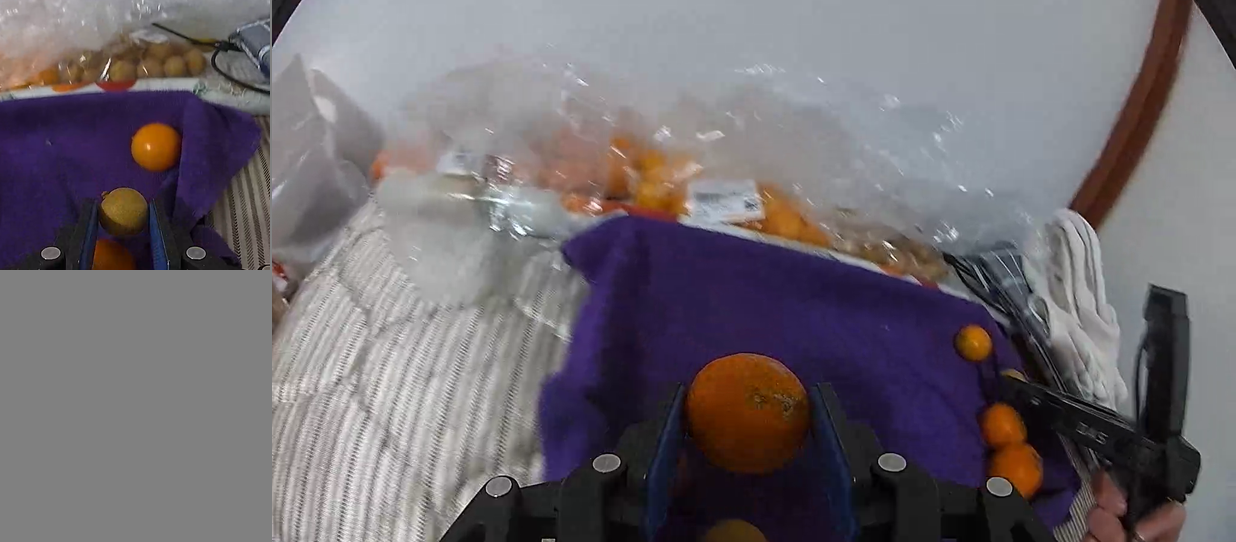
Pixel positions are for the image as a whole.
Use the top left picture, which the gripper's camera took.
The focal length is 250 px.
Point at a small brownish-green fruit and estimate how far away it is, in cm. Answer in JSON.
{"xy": [123, 211], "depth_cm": 10.8}
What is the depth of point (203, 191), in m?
0.12
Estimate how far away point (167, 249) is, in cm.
7.9
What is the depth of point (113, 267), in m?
0.11
